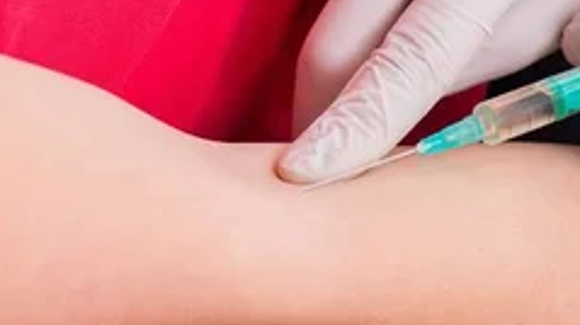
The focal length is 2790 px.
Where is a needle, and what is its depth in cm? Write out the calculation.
Location: (362, 170)
Endpoints: (304, 190), (416, 149)
Size in pixels = sqrt((416 - 304)^2 + (190 - 149)^2) = 119 px
Actual size ≈ 3.0 cm
Distance = focal length * actual size / size in pixels = 2790 * 3.0 / 119 = 70.3 cm
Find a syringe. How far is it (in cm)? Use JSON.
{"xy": [527, 107], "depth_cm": 74.9}
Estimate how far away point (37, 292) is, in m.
0.65
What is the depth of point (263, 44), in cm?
80.0
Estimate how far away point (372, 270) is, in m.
0.69
